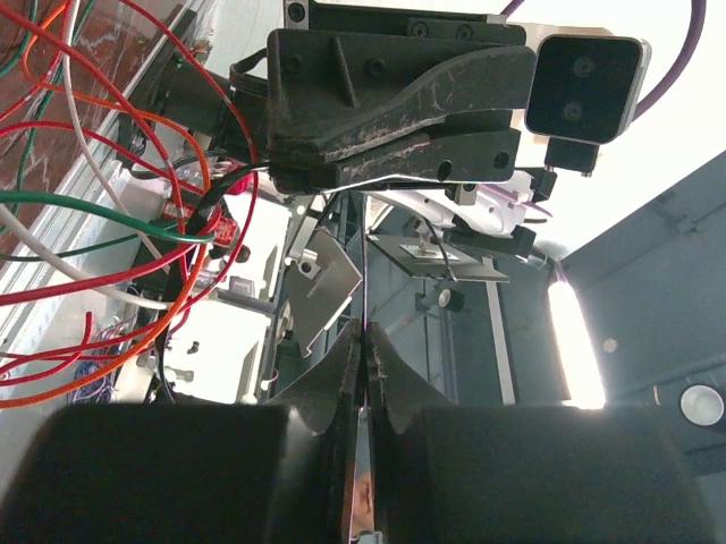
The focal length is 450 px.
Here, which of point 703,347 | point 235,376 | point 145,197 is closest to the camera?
point 145,197

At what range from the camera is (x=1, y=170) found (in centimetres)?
20.4

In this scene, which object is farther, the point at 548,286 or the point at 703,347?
the point at 703,347

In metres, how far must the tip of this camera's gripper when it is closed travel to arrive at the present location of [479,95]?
0.096

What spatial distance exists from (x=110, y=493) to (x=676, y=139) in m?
0.971

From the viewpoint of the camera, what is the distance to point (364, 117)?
4.51 inches

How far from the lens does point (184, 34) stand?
44.5cm

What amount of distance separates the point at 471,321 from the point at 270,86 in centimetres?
343.7

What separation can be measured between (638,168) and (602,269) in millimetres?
2268

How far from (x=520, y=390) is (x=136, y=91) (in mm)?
2635

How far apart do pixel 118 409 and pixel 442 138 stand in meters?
0.143

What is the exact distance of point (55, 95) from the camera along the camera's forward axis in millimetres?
231

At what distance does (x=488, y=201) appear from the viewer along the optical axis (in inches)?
16.24

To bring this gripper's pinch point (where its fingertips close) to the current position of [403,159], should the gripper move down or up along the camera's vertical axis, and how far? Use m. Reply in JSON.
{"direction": "up", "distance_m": 0.052}

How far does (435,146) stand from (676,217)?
9.821 ft

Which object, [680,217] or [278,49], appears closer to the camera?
[278,49]

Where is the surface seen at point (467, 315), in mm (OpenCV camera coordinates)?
(812, 330, 3481)

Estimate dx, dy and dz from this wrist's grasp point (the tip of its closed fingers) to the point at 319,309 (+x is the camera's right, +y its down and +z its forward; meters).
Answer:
(-0.084, 0.055, 0.745)

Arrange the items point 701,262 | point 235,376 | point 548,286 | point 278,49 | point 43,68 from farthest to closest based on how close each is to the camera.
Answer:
1. point 235,376
2. point 701,262
3. point 548,286
4. point 43,68
5. point 278,49

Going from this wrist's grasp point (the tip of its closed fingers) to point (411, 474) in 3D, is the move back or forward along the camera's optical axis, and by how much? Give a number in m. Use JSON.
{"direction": "back", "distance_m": 0.112}

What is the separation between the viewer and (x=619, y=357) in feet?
8.174

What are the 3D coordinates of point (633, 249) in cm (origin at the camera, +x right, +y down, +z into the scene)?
(165.1, -14.5, 270.0)

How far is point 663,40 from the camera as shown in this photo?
647 mm

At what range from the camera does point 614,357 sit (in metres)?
2.521

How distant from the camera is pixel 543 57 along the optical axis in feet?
0.625

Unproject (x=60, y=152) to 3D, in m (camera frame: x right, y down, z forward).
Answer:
(-0.184, -0.073, 0.266)

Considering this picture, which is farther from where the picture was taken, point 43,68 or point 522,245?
point 522,245
